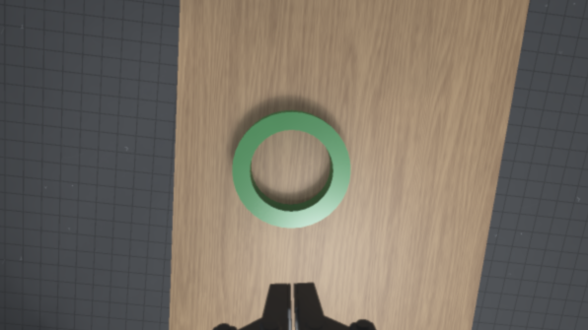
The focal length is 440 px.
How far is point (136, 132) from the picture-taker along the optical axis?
0.42 metres

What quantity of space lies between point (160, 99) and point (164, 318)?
0.731 ft

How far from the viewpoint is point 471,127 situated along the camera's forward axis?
0.43 meters

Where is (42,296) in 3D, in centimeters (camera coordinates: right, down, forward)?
(-25.3, 13.2, 44.4)

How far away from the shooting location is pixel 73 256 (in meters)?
0.44

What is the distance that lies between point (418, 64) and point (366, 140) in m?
0.09

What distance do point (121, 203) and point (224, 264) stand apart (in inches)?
4.59

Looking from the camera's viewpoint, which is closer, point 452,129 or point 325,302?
point 452,129

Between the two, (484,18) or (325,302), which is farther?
(325,302)

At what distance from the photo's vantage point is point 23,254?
1.428ft

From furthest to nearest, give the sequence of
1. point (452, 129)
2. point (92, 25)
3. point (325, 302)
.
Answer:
point (325, 302) → point (452, 129) → point (92, 25)

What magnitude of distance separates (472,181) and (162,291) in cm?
32.7

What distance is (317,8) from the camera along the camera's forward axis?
0.40m

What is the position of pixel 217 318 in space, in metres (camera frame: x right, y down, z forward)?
(-0.079, 0.158, 0.456)

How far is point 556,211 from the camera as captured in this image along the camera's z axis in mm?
447

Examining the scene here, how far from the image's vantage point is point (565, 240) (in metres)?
0.45

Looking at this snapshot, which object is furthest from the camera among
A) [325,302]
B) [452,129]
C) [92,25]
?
[325,302]

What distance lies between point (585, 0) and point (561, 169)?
0.16m

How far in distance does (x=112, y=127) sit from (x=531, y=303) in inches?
17.98

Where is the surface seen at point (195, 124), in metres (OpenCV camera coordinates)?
(-0.092, -0.038, 0.416)

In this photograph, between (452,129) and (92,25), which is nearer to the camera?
(92,25)

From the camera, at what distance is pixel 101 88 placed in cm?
40.7

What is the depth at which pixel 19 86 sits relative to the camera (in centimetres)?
40.4
